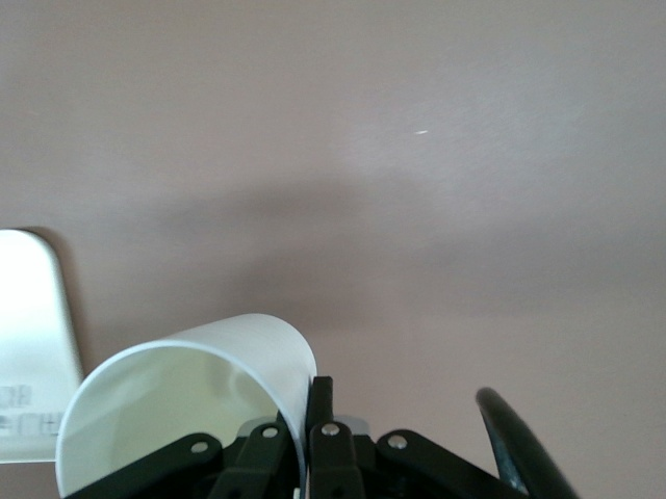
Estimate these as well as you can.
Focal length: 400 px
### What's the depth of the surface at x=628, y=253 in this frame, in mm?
About 311 mm from the camera.

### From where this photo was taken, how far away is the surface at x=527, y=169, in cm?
30.7 cm or so.

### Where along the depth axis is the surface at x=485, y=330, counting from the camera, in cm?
Approximately 33.1 cm.

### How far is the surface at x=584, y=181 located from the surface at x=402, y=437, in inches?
About 11.0 in, straight-line.

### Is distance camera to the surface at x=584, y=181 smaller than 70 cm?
yes

